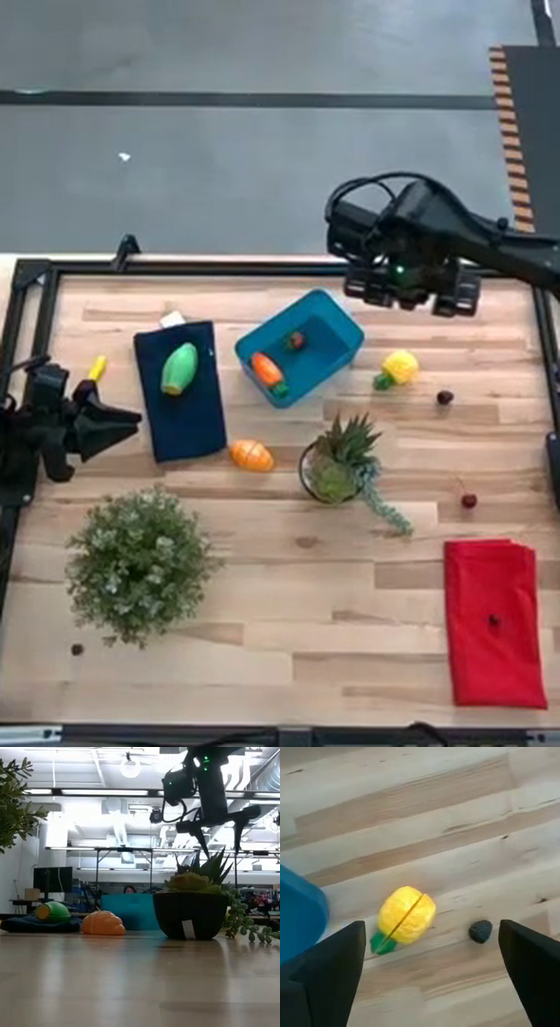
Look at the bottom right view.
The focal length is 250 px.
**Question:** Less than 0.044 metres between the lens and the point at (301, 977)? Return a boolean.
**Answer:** false

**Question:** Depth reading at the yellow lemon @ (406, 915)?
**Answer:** The camera is 0.226 metres from the yellow lemon @ (406, 915).

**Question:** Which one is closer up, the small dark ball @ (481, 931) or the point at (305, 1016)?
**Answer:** the point at (305, 1016)

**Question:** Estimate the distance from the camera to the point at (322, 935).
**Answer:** 0.260 metres.

